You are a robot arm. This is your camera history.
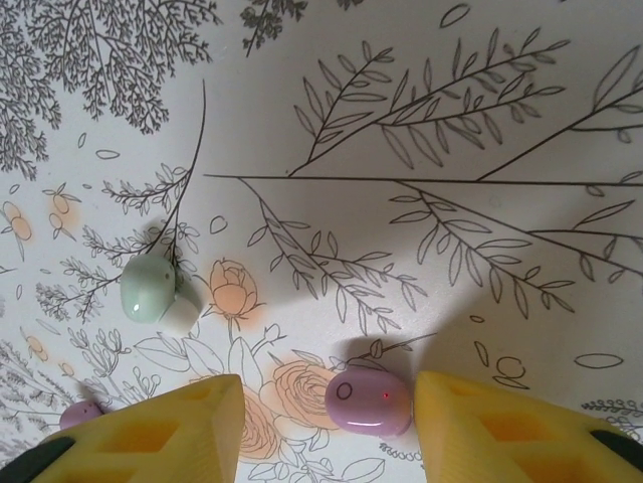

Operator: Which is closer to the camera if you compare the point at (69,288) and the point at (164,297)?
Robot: the point at (164,297)
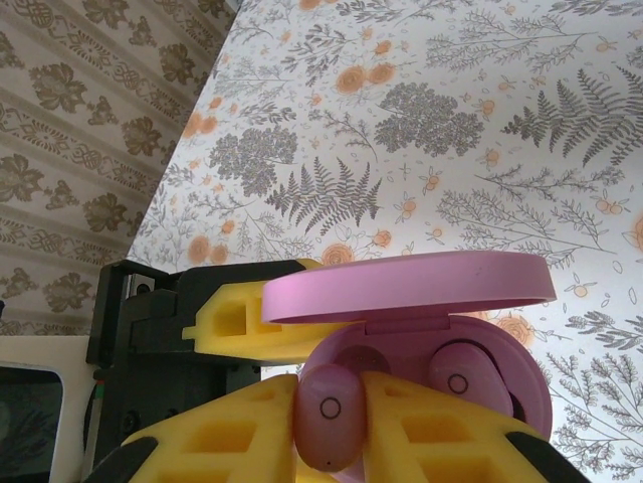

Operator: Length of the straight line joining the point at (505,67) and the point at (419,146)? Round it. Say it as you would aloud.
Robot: twelve centimetres
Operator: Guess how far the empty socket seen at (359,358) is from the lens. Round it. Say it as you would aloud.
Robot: ten centimetres
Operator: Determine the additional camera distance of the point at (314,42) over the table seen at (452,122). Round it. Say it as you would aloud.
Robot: thirteen centimetres
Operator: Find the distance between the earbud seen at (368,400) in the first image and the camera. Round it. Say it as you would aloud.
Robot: ten centimetres
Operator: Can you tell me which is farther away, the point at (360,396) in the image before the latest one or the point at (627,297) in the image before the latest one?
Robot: the point at (360,396) in the image before the latest one
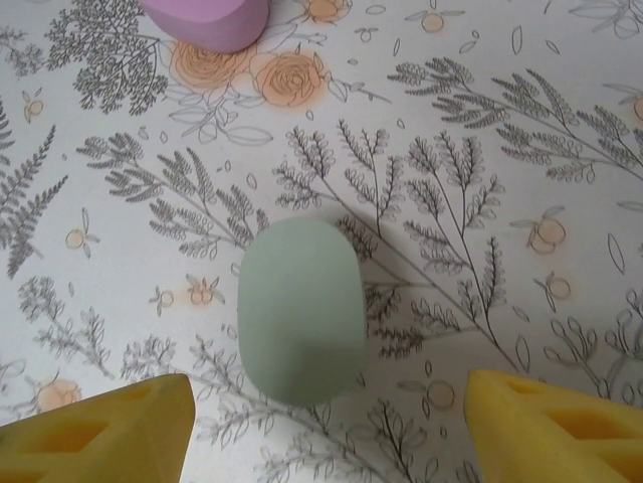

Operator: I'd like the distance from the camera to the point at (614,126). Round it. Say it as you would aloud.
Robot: fourteen centimetres
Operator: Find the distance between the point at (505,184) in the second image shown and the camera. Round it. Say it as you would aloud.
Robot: thirty-eight centimetres
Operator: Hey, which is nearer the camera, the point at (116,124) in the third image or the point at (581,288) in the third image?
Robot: the point at (581,288) in the third image
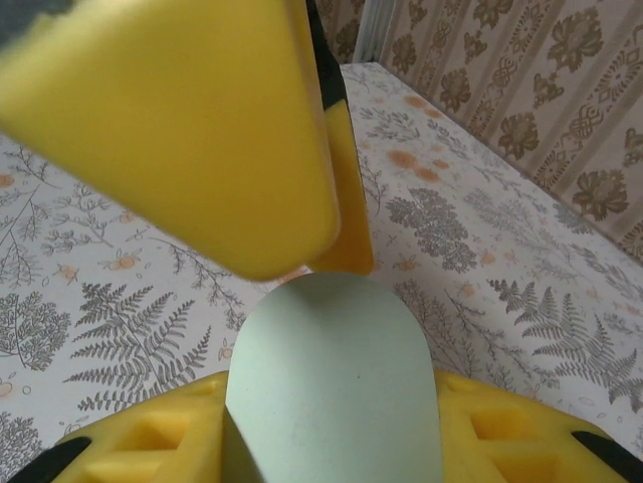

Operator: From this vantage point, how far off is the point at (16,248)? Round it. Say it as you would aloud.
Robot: thirty-three centimetres
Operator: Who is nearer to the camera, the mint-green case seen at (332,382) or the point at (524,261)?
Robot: the mint-green case seen at (332,382)
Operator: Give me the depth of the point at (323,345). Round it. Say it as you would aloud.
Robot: seven centimetres
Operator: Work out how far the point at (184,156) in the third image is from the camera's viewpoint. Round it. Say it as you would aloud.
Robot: seventeen centimetres
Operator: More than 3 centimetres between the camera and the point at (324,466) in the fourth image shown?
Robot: yes
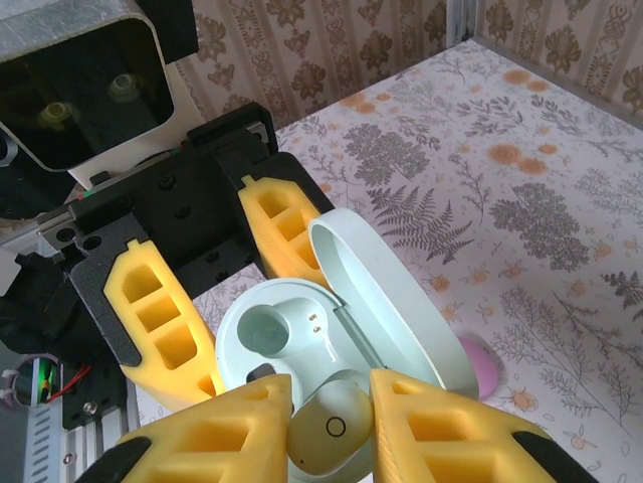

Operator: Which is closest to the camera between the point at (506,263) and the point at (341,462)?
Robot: the point at (341,462)
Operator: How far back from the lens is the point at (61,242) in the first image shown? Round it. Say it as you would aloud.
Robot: fourteen centimetres
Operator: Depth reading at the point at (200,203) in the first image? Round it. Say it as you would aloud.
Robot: ten centimetres
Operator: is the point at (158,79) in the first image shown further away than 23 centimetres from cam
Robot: no
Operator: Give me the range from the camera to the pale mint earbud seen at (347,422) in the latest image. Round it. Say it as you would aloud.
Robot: eight centimetres
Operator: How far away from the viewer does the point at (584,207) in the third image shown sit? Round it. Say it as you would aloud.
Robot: fourteen centimetres
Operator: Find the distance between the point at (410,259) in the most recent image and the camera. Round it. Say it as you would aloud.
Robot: forty-seven centimetres
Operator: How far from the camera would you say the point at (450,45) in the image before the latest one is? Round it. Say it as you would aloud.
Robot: sixty-five centimetres
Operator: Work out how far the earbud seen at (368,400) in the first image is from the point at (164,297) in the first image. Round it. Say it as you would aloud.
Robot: six centimetres
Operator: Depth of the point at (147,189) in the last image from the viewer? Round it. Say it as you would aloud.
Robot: fourteen centimetres
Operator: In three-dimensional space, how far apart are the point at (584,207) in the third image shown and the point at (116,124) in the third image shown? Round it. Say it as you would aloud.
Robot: twenty centimetres
